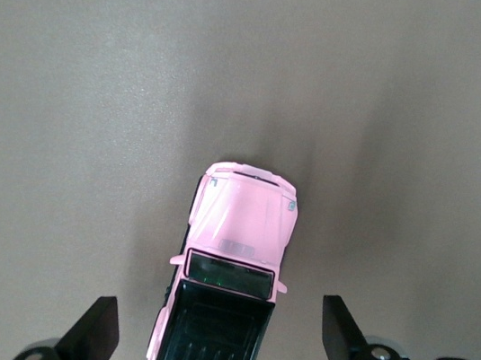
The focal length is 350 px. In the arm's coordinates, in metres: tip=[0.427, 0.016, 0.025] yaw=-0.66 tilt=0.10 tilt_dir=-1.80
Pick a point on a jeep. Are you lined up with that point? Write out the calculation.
Jeep: at (240, 240)
Spot straight below the gripper: (220, 303)
Gap right in the picture ≈ 0.010 m
Gap up in the picture ≈ 0.028 m
Picture right, in the arm's axes = (cos(yaw), sin(yaw)) = (cos(-0.66), sin(-0.66)) = (0.790, -0.613)
Picture up, in the arm's axes = (-sin(yaw), cos(yaw)) = (0.613, 0.790)
Move = gap right * picture right + gap up * picture up = 0.010 * (0.790, -0.613) + 0.028 * (0.613, 0.790) = (0.025, 0.016) m
Goal = tip + move = (0.427, 0.016) + (0.025, 0.016) = (0.452, 0.032) m
Distance to move = sqrt(0.025^2 + 0.016^2) = 0.030 m
Lined up (within 0.02 m)? 0.030 >= 0.02, so no
